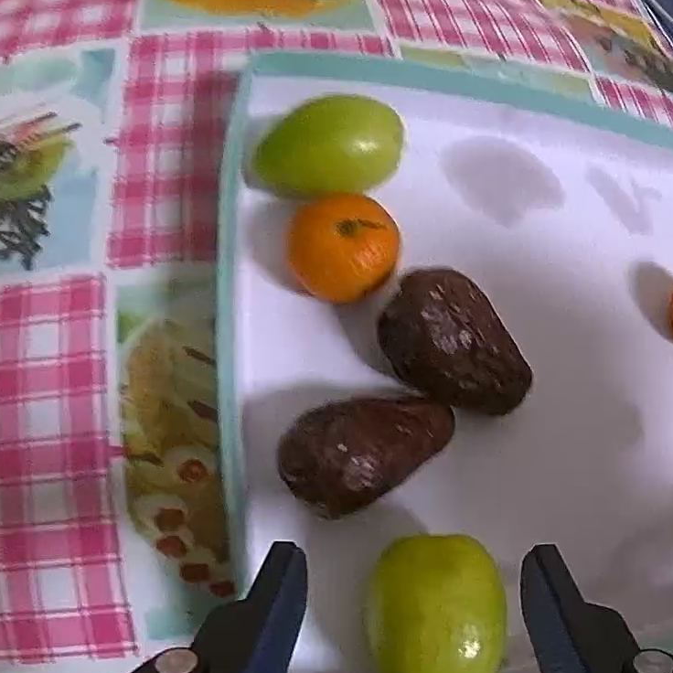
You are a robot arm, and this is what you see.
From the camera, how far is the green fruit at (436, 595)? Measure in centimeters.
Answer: 13.5
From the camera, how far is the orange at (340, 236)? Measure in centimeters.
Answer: 16.1
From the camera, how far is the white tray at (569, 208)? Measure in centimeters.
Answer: 23.2
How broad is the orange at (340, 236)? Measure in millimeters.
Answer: 34
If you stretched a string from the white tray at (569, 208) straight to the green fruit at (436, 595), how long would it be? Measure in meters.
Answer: 0.179
